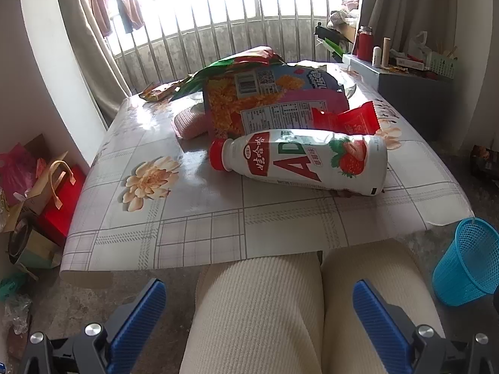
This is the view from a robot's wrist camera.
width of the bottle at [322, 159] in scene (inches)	1.8
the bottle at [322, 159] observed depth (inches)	6.3
